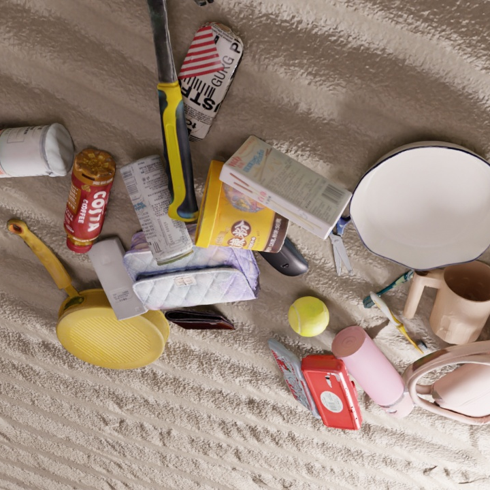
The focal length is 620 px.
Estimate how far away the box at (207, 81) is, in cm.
76.4
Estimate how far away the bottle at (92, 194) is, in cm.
91.7
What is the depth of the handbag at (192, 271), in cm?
96.4
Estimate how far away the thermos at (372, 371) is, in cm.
107.3
